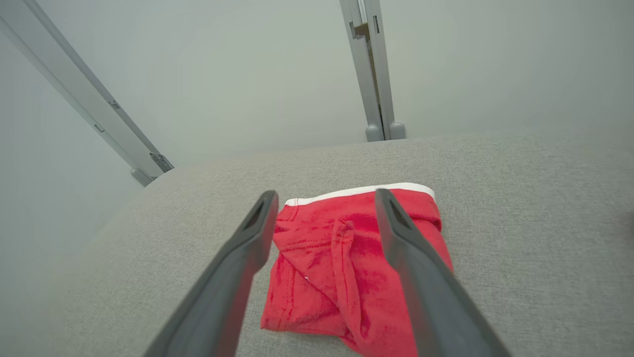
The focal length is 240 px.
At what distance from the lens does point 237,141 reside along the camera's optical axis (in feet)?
3.020

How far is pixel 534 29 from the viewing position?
447 mm

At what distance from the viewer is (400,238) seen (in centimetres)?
7.9

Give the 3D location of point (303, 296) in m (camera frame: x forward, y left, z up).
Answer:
(0.196, 0.010, -0.097)

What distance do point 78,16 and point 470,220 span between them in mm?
1195

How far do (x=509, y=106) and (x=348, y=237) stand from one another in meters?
0.591

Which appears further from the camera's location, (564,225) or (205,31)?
(205,31)

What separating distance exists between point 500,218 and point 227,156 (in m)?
0.940

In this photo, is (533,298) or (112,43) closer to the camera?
(533,298)

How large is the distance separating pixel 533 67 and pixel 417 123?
0.260m

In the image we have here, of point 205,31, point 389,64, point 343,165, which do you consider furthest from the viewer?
point 205,31

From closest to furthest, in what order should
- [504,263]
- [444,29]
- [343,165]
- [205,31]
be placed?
[504,263]
[343,165]
[444,29]
[205,31]

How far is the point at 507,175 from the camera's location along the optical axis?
26.8 cm

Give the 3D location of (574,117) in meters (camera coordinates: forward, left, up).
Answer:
(0.523, -0.582, 0.133)

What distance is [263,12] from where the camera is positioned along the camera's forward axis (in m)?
0.578

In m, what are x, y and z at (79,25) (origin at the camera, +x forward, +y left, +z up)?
(0.759, 0.789, 0.504)

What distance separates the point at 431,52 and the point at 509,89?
194 mm

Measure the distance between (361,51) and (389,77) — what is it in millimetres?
92

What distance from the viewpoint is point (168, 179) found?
560mm

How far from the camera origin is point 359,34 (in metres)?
0.554

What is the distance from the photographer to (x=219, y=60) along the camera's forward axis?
703mm

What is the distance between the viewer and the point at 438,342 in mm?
55
